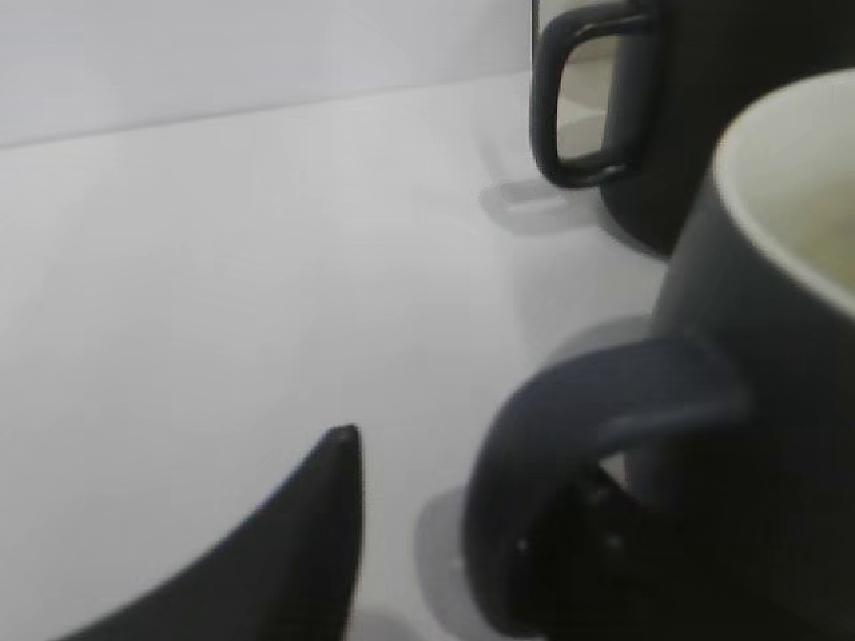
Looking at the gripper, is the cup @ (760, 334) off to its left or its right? right
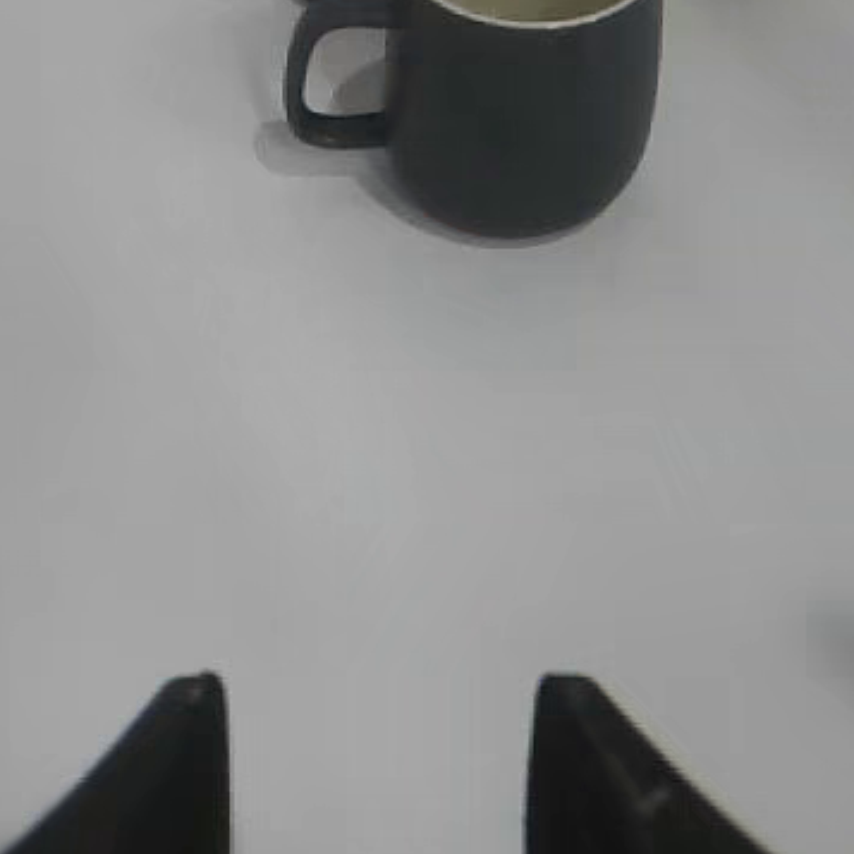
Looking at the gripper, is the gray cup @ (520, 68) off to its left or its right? right
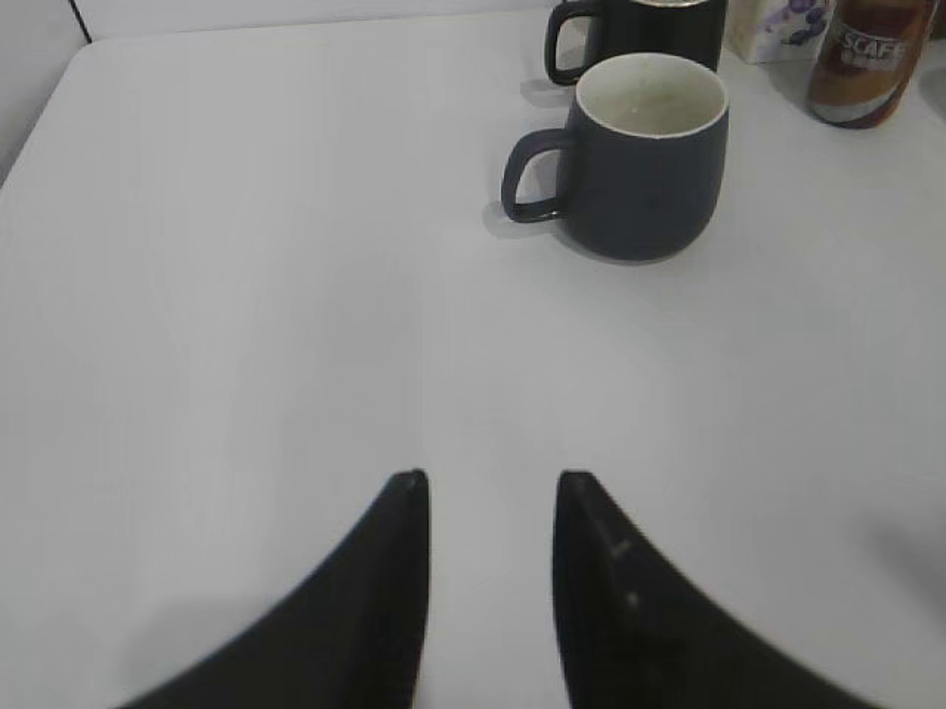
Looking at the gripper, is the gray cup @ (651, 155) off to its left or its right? right
